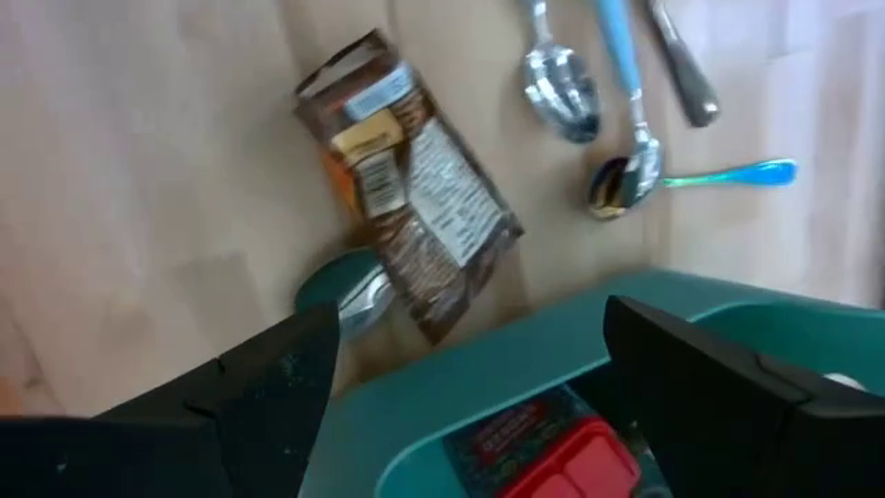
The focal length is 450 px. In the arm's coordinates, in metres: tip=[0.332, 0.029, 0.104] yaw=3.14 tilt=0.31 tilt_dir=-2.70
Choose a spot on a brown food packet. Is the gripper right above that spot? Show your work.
Brown food packet: at (434, 216)
Going straight down, the gripper lands at: (405, 241)
Gap right in the image ~ 0.014 m
Gap up in the image ~ 0.010 m
Image right, in the arm's axes = (cos(yaw), sin(yaw)) = (cos(3.14), sin(3.14)) = (-1.000, 0.002)
Image up, in the arm's axes = (-sin(yaw), cos(yaw)) = (-0.002, -1.000)
Move = gap right * image right + gap up * image up = 0.014 * (-1.000, 0.002) + 0.010 * (-0.002, -1.000) = (-0.014, -0.010) m
Goal = tip + move = (0.332, 0.029) + (-0.014, -0.010) = (0.318, 0.019) m
Length of the move = sqrt((-0.014)**2 + (-0.010)**2) = 0.017 m
Lined up (within 0.02 m)? 0.017 < 0.02, so yes
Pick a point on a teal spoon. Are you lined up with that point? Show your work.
Teal spoon: at (769, 173)
Going straight down, the gripper lands at: (405, 241)
Gap right in the image ~ 0.241 m
Gap up in the image ~ 0.023 m
Image right, in the arm's axes = (cos(yaw), sin(yaw)) = (cos(3.14), sin(3.14)) = (-1.000, 0.002)
Image up, in the arm's axes = (-sin(yaw), cos(yaw)) = (-0.002, -1.000)
Move = gap right * image right + gap up * image up = 0.241 * (-1.000, 0.002) + 0.023 * (-0.002, -1.000) = (-0.241, -0.023) m
Goal = tip + move = (0.332, 0.029) + (-0.241, -0.023) = (0.091, 0.006) m
Length of the move = sqrt((-0.241)**2 + (-0.023)**2) = 0.242 m
Lined up (within 0.02 m)? 0.242 >= 0.02, so no
